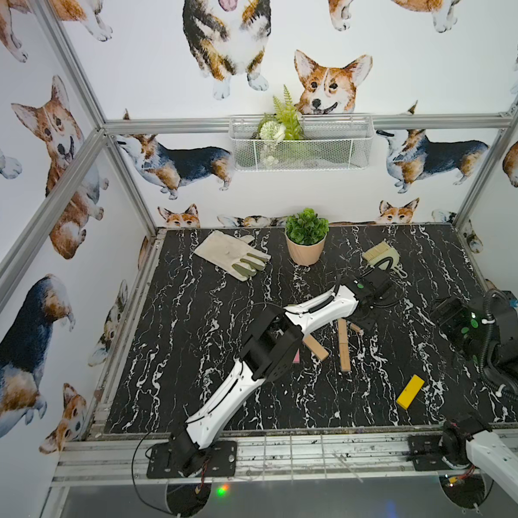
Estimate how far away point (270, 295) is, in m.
1.04
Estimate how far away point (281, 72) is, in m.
0.86
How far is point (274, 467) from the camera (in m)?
0.74
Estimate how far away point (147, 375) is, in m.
0.89
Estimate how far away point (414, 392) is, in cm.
84.3
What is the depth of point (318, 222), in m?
1.04
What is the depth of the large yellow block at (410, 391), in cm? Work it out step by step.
Physical size ≈ 9.4 cm
Edge pixels: (399, 405), (420, 377)
Apparent size = √((420 - 399)² + (405 - 377)²) = 35 px
Focal length ≈ 320 px
Depth = focal length · physical size / apparent size = 320 · 9.4 / 35 = 85.9 cm
